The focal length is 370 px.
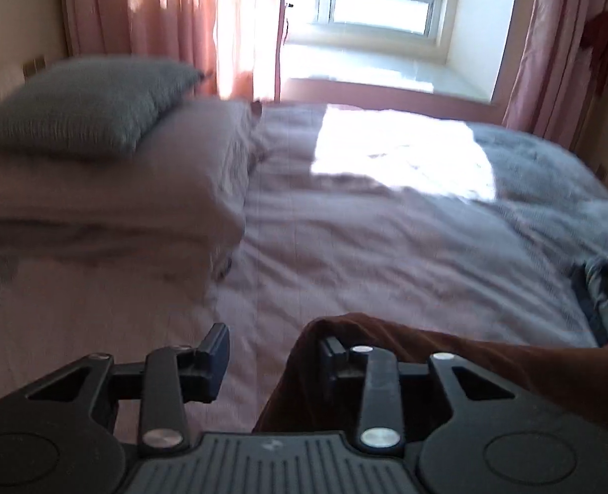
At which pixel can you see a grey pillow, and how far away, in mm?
(82, 104), 488 mm

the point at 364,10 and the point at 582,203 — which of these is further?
the point at 364,10

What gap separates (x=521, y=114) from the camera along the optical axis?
1467 mm

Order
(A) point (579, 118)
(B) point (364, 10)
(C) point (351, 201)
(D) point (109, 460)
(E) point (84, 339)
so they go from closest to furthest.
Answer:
(D) point (109, 460) < (E) point (84, 339) < (C) point (351, 201) < (A) point (579, 118) < (B) point (364, 10)

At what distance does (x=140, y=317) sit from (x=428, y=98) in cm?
157.9

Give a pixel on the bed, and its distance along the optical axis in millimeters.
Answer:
(382, 245), 679 millimeters

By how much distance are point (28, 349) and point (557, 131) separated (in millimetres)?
2077

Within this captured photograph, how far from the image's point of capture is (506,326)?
1.824ft

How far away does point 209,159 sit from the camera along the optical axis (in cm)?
58.2

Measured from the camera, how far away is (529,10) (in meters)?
1.240

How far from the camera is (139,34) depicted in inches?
43.15

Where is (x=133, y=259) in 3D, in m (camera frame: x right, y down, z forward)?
(-0.276, 0.021, 0.554)

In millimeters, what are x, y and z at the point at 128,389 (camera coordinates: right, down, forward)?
(-46, 38, 85)

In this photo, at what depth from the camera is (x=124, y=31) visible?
109.1 centimetres

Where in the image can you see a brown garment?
(499,362)

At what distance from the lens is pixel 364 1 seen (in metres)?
1.783

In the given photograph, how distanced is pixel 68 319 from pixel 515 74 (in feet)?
6.530

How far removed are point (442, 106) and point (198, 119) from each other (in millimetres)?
1351

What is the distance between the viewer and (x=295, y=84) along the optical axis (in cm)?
153.2

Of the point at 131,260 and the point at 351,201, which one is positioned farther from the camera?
the point at 351,201
